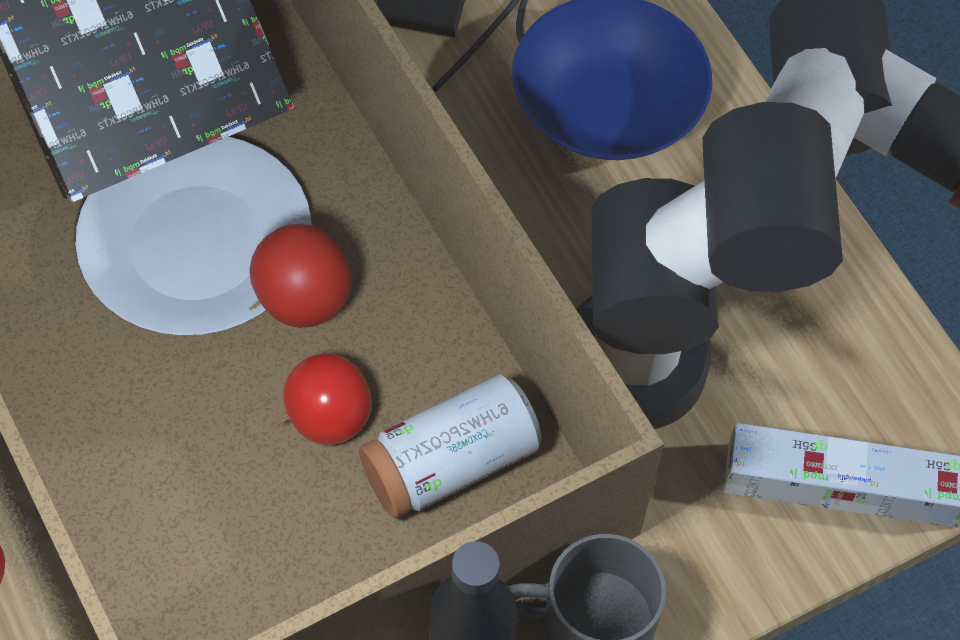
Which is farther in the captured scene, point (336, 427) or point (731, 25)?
point (731, 25)

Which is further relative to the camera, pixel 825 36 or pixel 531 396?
pixel 531 396

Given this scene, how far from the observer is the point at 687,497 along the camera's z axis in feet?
4.74

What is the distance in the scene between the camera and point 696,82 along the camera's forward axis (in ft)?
5.23

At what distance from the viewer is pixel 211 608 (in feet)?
4.56

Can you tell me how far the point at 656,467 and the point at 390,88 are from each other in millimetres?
392

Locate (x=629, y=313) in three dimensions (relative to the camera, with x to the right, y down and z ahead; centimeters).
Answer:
(10.7, -0.5, 131.5)

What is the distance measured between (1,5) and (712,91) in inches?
24.13

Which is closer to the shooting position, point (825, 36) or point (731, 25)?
point (825, 36)

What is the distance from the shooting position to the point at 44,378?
1.48m

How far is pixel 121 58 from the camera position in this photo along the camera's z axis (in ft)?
4.83

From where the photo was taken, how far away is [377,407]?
147.2 cm

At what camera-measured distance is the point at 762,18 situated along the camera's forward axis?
8.615 feet

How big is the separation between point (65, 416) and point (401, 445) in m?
0.28

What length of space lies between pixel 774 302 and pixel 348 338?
1.164 feet

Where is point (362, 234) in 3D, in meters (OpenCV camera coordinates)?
(-0.099, -0.072, 1.548)

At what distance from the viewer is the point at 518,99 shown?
1.56m
